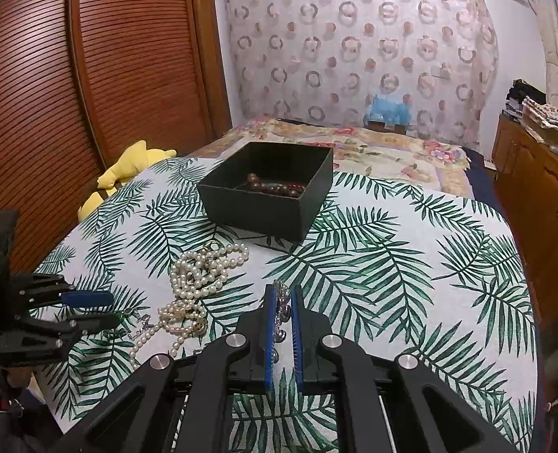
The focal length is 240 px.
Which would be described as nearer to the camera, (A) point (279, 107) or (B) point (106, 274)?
(B) point (106, 274)

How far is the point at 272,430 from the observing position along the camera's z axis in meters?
0.12

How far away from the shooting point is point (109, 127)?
0.78 m

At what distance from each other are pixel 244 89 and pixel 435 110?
1.75m

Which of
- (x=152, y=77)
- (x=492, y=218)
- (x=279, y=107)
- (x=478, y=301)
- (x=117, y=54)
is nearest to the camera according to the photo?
(x=478, y=301)

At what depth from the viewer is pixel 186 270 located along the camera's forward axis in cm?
24.0

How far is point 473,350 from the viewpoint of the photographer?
13.6 cm

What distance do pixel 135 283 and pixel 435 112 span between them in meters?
2.13

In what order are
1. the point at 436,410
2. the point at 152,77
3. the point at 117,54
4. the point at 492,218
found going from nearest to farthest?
the point at 436,410 < the point at 492,218 < the point at 117,54 < the point at 152,77

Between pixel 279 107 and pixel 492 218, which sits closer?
pixel 492 218

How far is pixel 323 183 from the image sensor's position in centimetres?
28.8

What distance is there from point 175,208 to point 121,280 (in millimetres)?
140

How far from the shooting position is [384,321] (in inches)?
6.99

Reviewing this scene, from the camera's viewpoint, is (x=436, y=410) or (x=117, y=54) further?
(x=117, y=54)

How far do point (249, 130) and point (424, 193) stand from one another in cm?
124.2

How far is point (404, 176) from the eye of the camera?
0.90 metres

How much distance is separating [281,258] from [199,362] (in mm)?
183

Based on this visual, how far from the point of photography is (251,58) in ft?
6.09

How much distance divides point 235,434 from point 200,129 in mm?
1449

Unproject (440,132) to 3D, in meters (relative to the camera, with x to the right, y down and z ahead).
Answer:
(1.306, -0.780, 1.563)

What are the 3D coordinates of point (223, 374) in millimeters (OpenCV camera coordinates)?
(-17, 44, 62)

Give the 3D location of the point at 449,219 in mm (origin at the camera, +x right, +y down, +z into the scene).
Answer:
(219, -11, 259)

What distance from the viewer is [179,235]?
29.3 cm
